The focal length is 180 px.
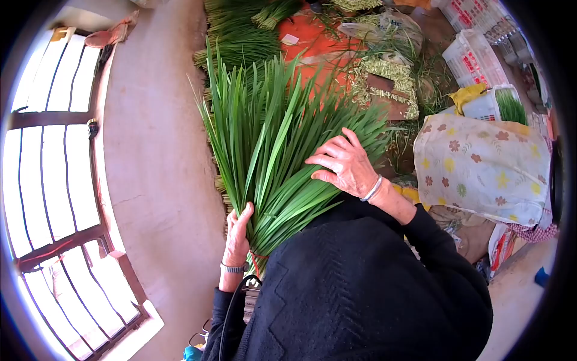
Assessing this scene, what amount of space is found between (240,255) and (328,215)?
0.206 metres

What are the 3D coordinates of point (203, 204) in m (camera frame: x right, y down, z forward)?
(-0.494, 0.138, 1.057)

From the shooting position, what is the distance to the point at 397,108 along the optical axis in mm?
946

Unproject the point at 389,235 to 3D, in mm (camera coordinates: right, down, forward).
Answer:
(162, 81, 240)

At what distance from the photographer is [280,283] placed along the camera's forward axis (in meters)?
0.222

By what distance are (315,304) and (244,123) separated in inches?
12.13

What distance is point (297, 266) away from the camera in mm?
235

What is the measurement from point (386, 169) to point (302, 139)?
1077mm

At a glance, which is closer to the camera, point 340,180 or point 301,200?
point 340,180

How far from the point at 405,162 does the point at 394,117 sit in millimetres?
373

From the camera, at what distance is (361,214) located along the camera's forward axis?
0.354 metres

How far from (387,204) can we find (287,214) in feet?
0.633

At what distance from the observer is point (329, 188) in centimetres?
34.7

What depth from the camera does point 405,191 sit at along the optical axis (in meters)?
0.909

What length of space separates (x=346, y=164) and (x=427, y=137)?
0.757 meters

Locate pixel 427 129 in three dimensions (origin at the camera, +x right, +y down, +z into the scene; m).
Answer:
(0.747, -0.273, 0.706)

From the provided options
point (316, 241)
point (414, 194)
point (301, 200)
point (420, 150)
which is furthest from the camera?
point (414, 194)

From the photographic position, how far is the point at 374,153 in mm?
359

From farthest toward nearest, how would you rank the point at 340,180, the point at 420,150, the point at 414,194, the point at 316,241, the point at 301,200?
the point at 414,194
the point at 420,150
the point at 301,200
the point at 340,180
the point at 316,241

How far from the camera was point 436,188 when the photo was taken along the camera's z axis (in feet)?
2.335

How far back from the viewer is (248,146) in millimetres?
340

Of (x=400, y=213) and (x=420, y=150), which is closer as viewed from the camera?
(x=400, y=213)
